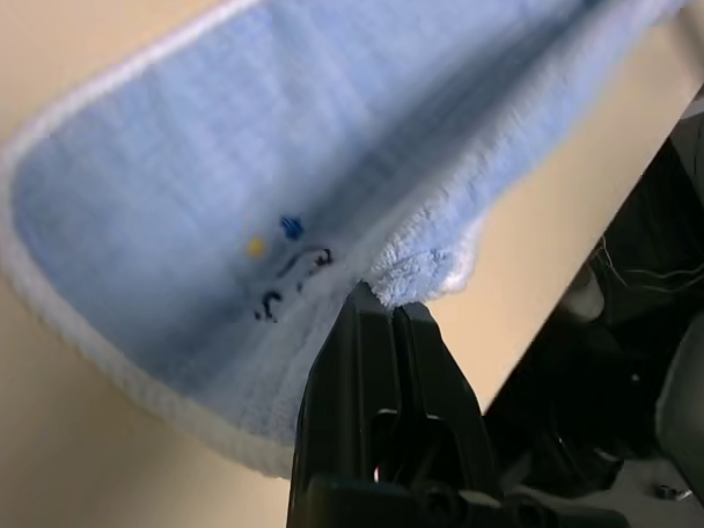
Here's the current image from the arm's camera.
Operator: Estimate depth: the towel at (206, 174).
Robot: 18.1cm
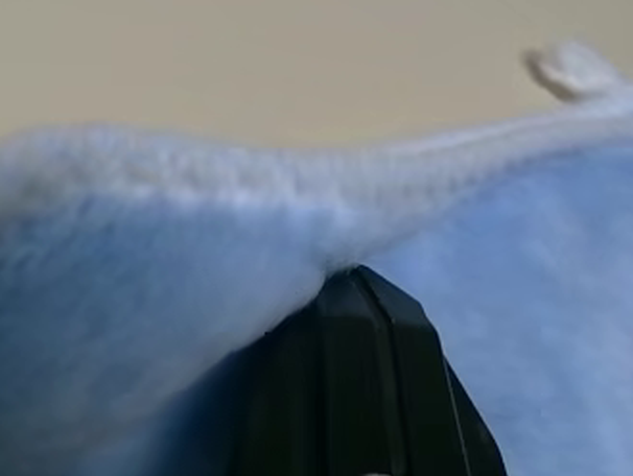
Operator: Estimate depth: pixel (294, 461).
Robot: 8.5cm
